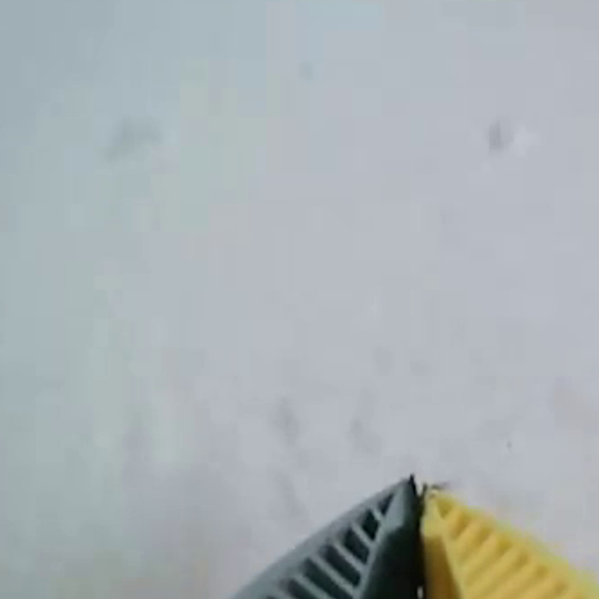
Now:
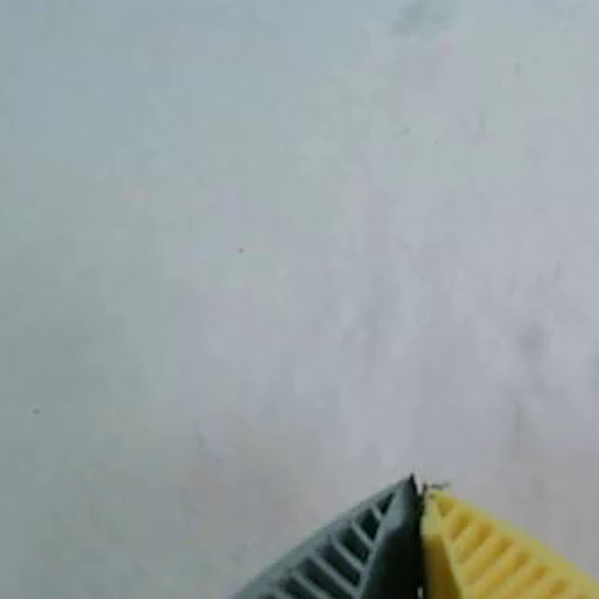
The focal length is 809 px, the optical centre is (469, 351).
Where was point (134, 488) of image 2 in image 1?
out of view
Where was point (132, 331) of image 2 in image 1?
out of view
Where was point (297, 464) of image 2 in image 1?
out of view
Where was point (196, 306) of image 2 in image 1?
out of view
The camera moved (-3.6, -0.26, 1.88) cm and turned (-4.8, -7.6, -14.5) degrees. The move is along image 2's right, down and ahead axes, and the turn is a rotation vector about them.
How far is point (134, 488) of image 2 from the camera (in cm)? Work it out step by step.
In image 1: out of view, so can't triangulate
Depth by eye ≈ 20.2 cm
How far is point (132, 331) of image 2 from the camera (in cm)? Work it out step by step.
In image 1: out of view, so can't triangulate
Depth by eye ≈ 22.4 cm
